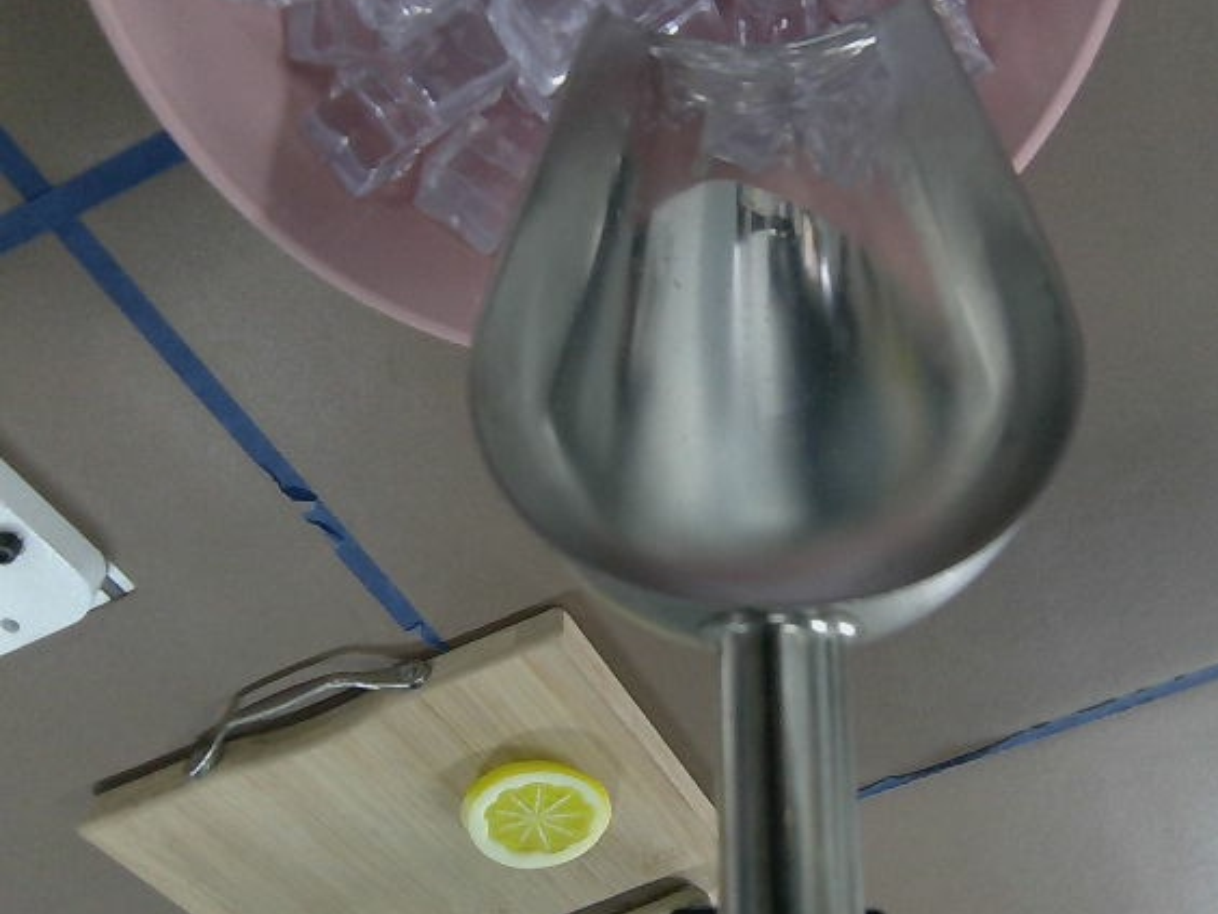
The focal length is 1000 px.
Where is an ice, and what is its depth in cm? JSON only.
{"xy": [478, 169], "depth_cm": 24.4}
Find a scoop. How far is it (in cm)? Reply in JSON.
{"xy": [774, 377], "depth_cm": 11.7}
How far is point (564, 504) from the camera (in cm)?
11.6
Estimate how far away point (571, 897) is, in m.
0.489
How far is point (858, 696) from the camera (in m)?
0.453
